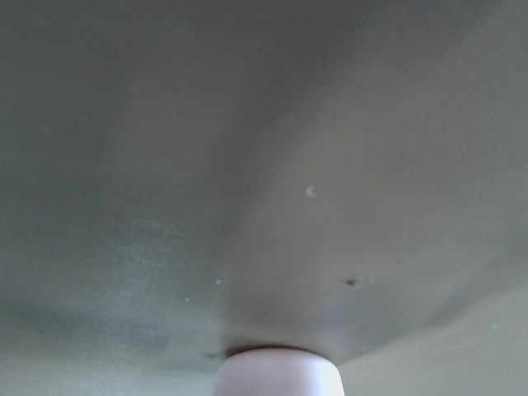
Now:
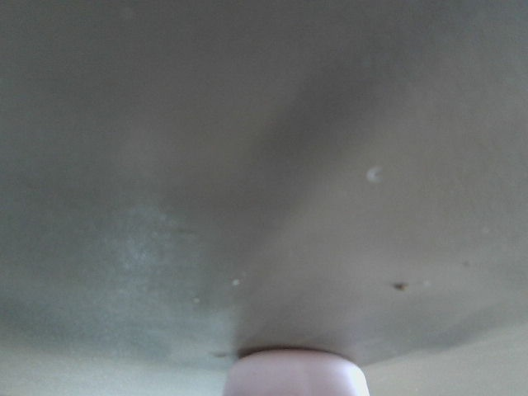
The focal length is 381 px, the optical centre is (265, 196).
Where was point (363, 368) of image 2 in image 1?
[339, 367]
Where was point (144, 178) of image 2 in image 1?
[144, 196]
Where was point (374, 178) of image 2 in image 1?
[311, 194]
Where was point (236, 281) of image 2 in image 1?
[218, 281]
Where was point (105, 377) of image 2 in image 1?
[106, 384]
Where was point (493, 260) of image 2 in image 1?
[419, 258]
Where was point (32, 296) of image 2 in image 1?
[48, 299]
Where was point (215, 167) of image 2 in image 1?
[196, 187]
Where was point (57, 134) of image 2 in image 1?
[82, 165]
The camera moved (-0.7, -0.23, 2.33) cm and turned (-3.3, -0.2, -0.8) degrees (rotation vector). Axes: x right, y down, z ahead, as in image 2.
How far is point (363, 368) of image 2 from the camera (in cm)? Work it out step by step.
In image 1: (339, 367)
Lens distortion: small
With the camera's turn undone = (339, 367) rotated by (3.3, 0.2, 0.8) degrees = (336, 342)
Parallax in x = 336 - 363 = -27 px
Pixels from centre = 336 - 265 = 71 px
Depth = (focal length * move right - pixels from centre * move ahead) / parallax = (381 * (-0.7) - 71 * 2.33) / (-27) = (-266.7 - 165.43) / (-27) = -432.13 / (-27) = 16.0 cm
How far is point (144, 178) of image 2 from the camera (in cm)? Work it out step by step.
In image 1: (144, 196)
Lens distortion: small
With the camera's turn undone = (144, 196) rotated by (3.3, 0.2, 0.8) degrees = (145, 172)
Parallax in y = 172 - 178 = -6 px, too small to triangulate
Depth by eye ~ 6.6 cm
